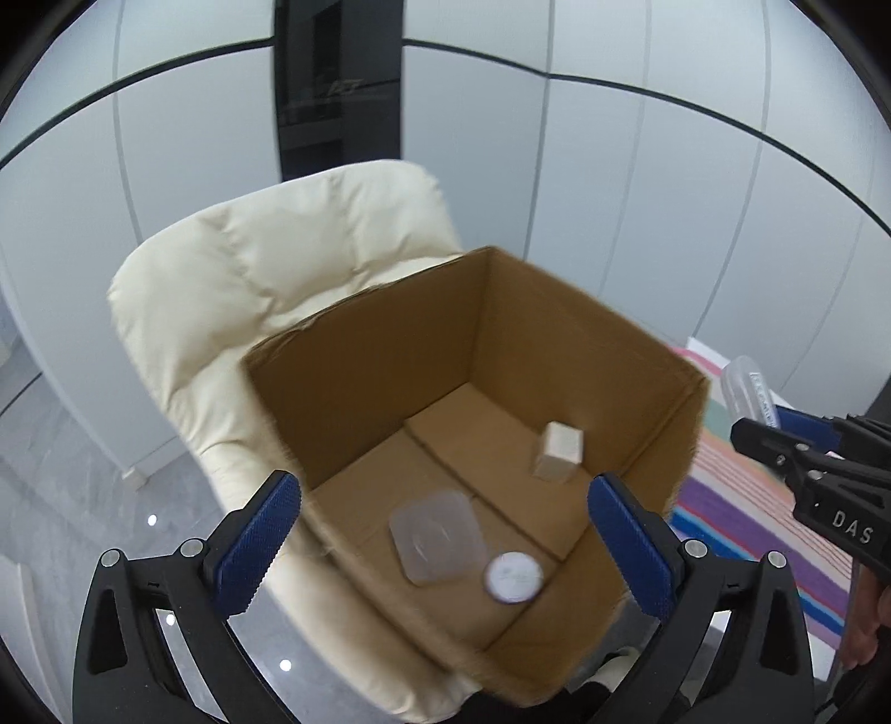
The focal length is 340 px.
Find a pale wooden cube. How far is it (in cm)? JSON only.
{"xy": [561, 450], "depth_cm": 37.0}
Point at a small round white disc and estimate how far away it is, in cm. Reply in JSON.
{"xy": [513, 576], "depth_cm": 29.5}
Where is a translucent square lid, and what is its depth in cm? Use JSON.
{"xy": [437, 537], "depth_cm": 33.5}
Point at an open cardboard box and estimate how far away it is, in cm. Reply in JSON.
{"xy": [557, 311], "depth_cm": 34.3}
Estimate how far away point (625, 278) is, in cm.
126.1
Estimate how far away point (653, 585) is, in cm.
5.8
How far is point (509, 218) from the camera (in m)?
1.361
